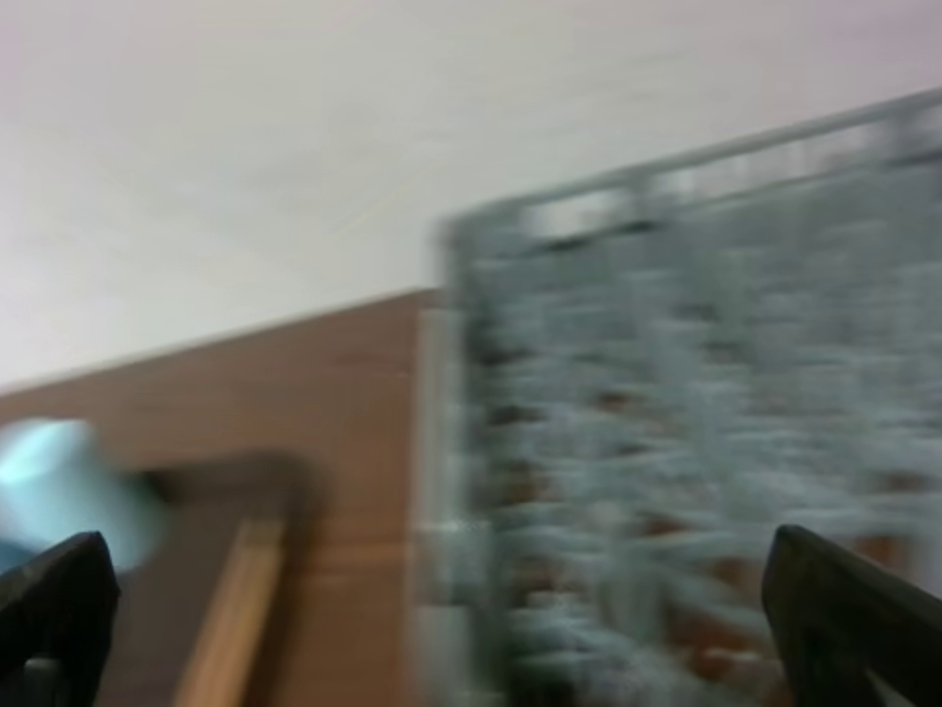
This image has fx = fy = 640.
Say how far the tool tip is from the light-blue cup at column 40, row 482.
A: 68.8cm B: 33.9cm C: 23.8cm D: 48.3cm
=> B
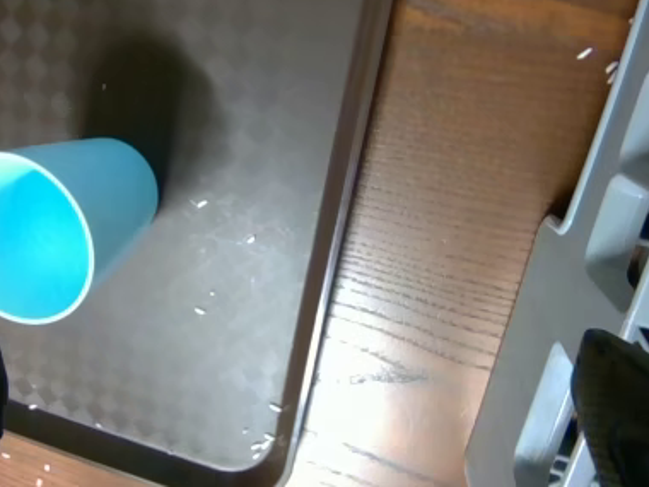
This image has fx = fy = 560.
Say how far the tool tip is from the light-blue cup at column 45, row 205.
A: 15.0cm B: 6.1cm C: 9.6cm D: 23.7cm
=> D
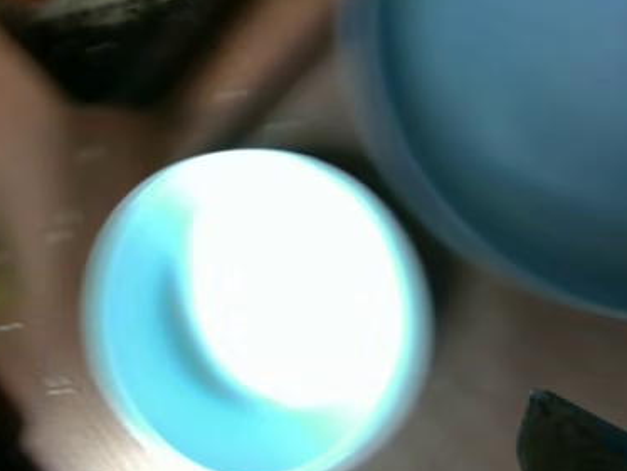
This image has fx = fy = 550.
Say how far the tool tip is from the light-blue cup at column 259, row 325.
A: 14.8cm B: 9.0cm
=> A
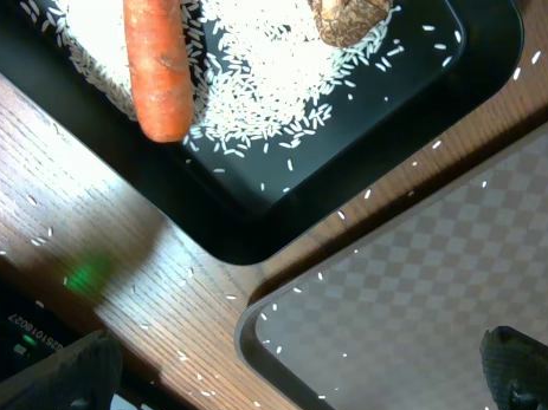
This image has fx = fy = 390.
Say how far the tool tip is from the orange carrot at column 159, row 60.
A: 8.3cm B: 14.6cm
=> B
